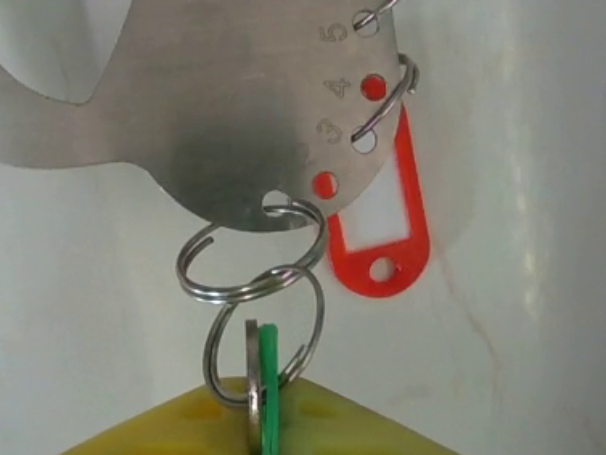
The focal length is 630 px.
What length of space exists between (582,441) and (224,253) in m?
0.100

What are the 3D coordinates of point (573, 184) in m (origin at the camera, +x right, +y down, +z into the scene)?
(0.061, -0.010, 0.146)

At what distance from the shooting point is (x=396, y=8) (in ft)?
0.427

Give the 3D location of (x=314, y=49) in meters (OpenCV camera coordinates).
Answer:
(0.002, -0.032, 0.113)

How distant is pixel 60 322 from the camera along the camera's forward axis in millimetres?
131

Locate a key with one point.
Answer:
(253, 373)

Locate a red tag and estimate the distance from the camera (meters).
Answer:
(380,229), 0.140 meters

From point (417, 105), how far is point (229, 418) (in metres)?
0.082

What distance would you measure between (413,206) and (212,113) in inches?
2.03

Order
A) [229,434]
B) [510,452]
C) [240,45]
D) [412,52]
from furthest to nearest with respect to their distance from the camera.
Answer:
[510,452], [412,52], [240,45], [229,434]

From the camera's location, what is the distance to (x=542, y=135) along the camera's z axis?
5.60 inches

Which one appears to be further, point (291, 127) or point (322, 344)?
point (322, 344)

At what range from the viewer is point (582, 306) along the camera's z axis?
0.503ft

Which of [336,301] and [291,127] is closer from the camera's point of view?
[291,127]

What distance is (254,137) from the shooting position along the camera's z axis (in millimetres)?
114

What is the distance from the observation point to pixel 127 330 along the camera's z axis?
0.134 meters

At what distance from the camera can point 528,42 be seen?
13.7 cm

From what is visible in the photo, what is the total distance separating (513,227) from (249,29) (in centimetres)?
7.6

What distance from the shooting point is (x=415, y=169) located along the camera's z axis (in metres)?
0.138
